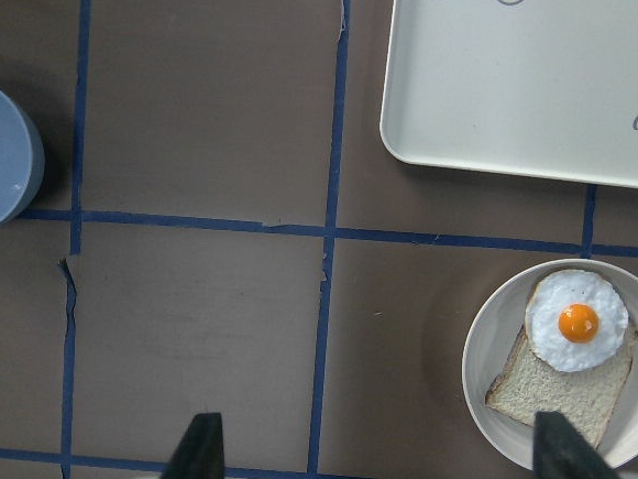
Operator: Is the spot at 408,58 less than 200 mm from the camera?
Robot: No
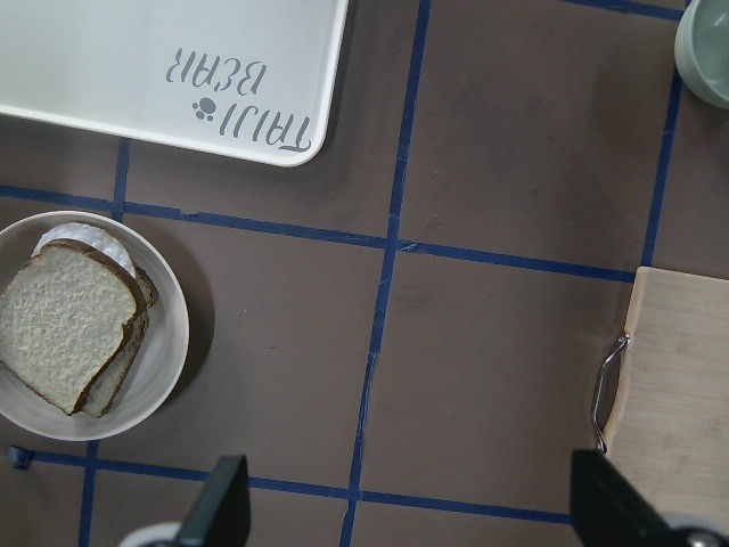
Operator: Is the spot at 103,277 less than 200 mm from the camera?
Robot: No
